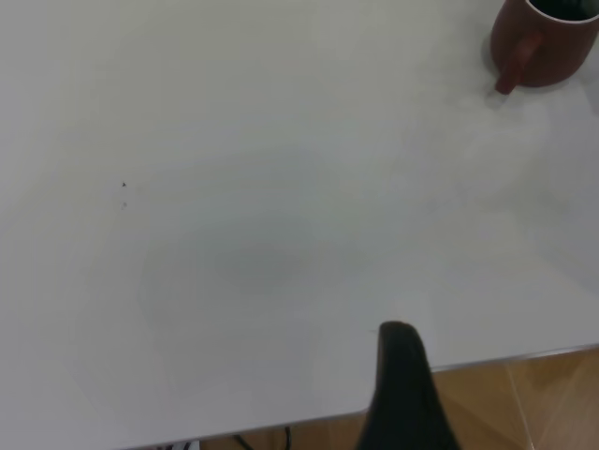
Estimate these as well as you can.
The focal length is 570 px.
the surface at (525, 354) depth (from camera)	47.6 cm
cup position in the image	(547, 42)
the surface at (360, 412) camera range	9.1 cm
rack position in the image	Can't see any rack
